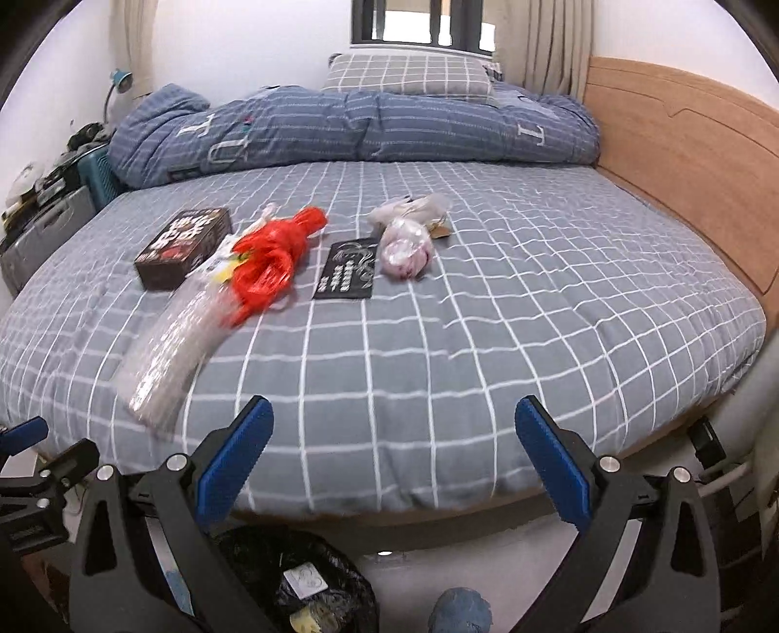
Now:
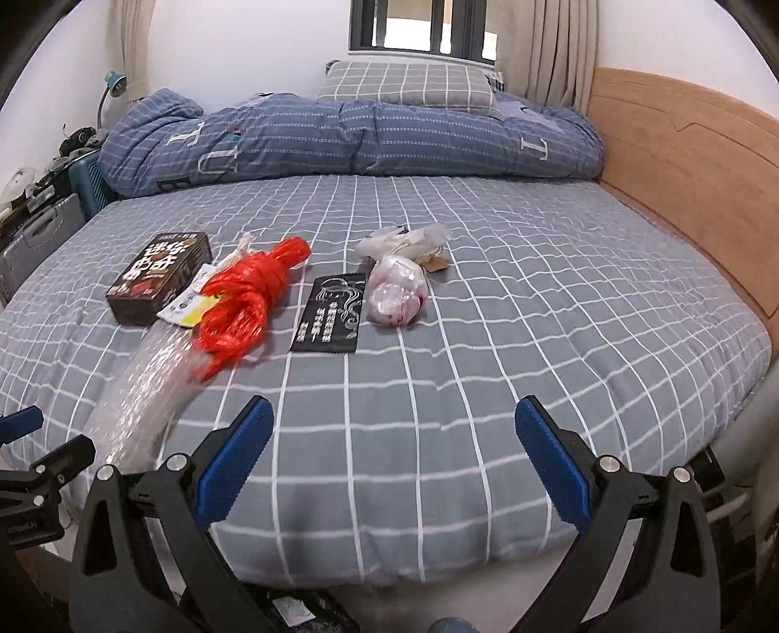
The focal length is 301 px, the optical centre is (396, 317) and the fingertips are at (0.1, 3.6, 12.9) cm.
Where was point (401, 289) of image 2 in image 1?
[410, 244]
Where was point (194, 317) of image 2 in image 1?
[221, 276]
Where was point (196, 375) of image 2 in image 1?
[227, 320]
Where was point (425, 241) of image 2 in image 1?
[430, 208]
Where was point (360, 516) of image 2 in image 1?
[378, 431]
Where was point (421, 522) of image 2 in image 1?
[433, 437]
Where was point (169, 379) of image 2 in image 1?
[200, 326]
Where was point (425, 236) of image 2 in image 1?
[430, 202]
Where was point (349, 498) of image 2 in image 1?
[369, 412]
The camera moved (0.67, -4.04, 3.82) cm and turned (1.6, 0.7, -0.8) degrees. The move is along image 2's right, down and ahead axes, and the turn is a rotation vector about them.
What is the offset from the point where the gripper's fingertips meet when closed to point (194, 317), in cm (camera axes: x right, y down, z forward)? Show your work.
In image 1: (221, 276)
Lens distortion: too large to triangulate
Depth: about 26.3 cm
Right of the camera: about -21.2 cm
Down from the camera: about 0.0 cm
From the fingertips = (right, down, depth) - fingertips = (-21.2, 0.0, 26.3) - (0.1, 3.6, 12.9) = (-21.3, -3.6, 13.4) cm
Is that point where the fingertips would close? no
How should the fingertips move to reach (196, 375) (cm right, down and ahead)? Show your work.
In image 1: (227, 320)
Lens distortion: too large to triangulate
Depth: about 20.0 cm
Right of the camera: about -16.2 cm
Down from the camera: about 4.7 cm
From the fingertips = (right, down, depth) - fingertips = (-16.2, 4.7, 20.0) - (0.1, 3.6, 12.9) = (-16.3, 1.1, 7.1) cm
Is that point where the fingertips would close? no
